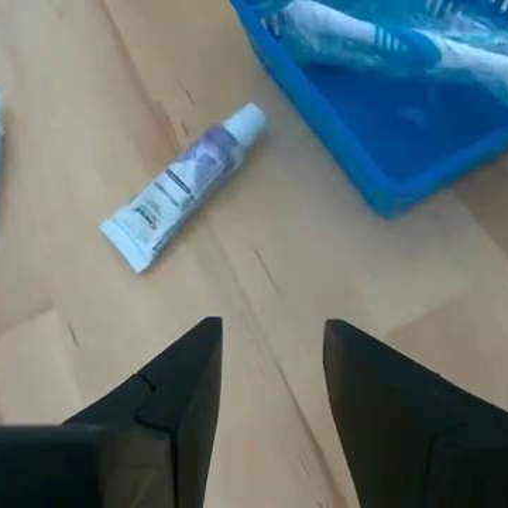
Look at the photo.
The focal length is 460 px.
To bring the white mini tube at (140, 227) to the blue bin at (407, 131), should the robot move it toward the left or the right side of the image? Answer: right
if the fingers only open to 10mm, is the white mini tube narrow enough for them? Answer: no
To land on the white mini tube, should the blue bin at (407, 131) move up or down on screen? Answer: down
